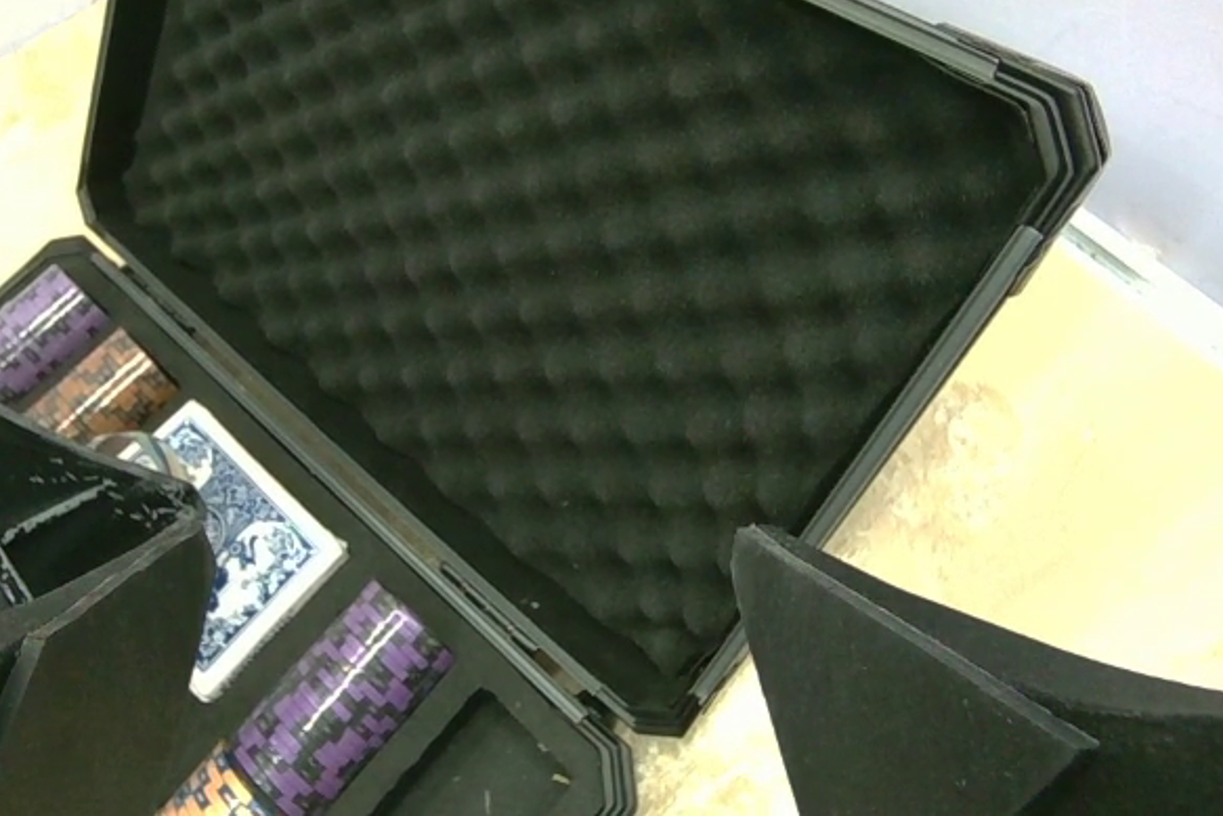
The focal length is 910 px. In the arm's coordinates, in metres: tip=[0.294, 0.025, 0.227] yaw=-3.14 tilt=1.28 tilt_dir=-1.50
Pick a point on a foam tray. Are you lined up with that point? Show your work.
Foam tray: at (584, 212)
Spot straight below the gripper: (587, 697)
Error right in the picture ≈ 0.017 m
Error up in the picture ≈ 0.127 m
Picture right, in the arm's axes = (cos(yaw), sin(yaw)) = (cos(-3.14), sin(-3.14)) = (-1.000, -0.002)
Picture up, in the arm's axes = (-sin(yaw), cos(yaw)) = (0.002, -1.000)
Move = error right × picture right + error up × picture up = 0.017 × (-1.000, -0.002) + 0.127 × (0.002, -1.000) = (-0.017, -0.127) m
Goal = tip + move = (0.294, 0.025) + (-0.017, -0.127) = (0.277, -0.102) m
Distance to move = √((-0.017)² + (-0.127)²) = 0.128 m
Lined up (within 0.02 m)? 0.128 ≥ 0.02, so no
